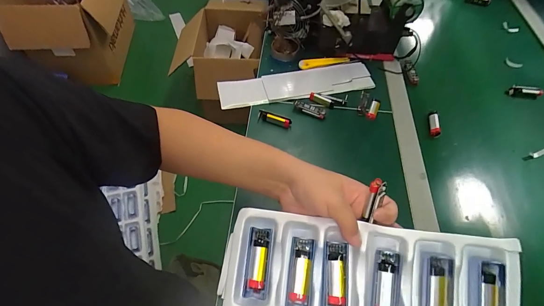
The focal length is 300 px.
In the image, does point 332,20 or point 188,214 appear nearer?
point 332,20

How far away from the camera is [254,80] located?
2.197 feet

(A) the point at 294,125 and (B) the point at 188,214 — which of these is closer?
(A) the point at 294,125

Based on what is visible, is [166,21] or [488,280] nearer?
[488,280]

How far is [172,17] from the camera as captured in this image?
92.77 inches

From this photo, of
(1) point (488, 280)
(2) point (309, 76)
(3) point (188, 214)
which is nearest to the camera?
(1) point (488, 280)

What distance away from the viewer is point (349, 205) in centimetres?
33.8

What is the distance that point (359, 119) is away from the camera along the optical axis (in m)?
0.620

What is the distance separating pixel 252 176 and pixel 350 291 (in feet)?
0.582

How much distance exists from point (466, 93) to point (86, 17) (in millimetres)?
1706

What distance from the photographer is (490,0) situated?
941 mm

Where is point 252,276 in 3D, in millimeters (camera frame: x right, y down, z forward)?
(-23, 145, 347)

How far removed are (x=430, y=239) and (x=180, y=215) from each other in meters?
1.160

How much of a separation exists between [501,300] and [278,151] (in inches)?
11.32

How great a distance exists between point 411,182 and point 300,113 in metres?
0.249

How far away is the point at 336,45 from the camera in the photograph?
0.680m

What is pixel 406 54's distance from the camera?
28.89 inches

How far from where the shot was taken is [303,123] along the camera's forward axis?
600mm

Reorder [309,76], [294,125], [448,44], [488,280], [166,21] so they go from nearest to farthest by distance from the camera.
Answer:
1. [488,280]
2. [294,125]
3. [309,76]
4. [448,44]
5. [166,21]

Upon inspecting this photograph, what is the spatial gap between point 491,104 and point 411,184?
0.336 metres

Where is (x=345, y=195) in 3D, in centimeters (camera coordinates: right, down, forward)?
(8.4, 4.8, 33.8)

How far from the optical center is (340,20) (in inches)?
25.78

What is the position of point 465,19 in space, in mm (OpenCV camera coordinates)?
(663, -457, 1010)
